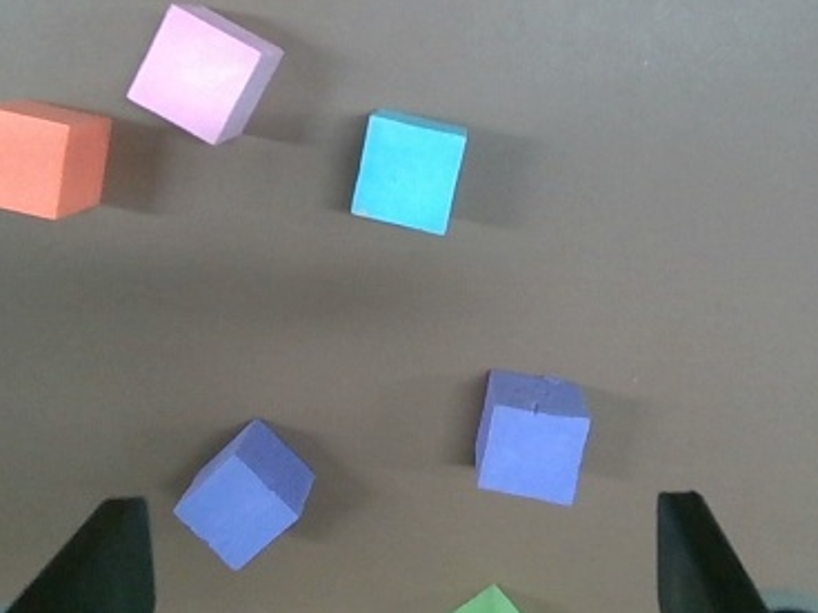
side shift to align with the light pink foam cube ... 13.5 centimeters to the left
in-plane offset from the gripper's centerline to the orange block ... 24.0 centimeters to the left; 3.8 centimeters up
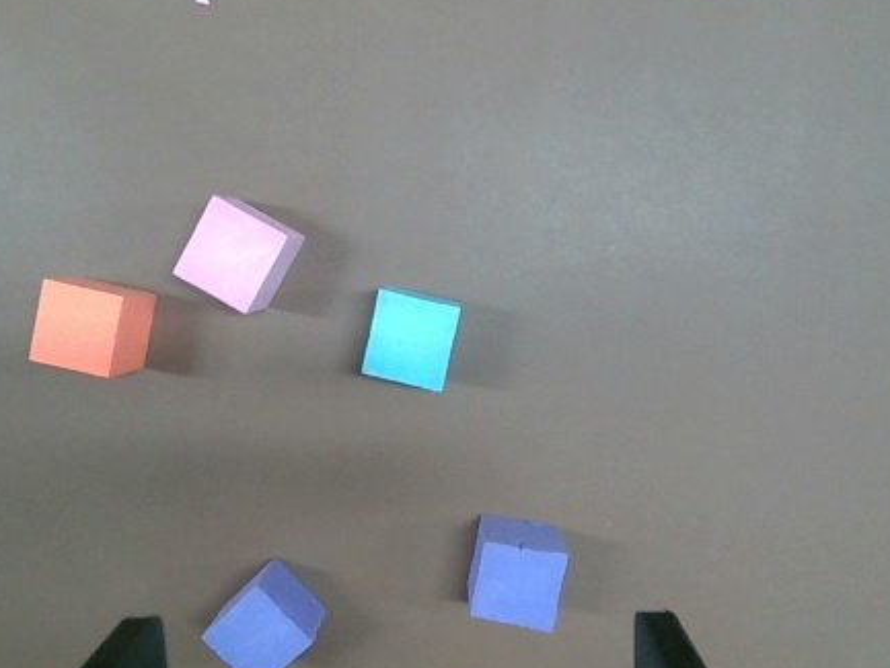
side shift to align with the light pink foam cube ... 13.7 centimeters to the left
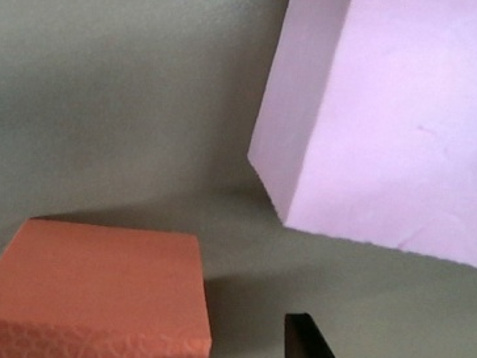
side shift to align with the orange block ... 0.9 centimeters to the left
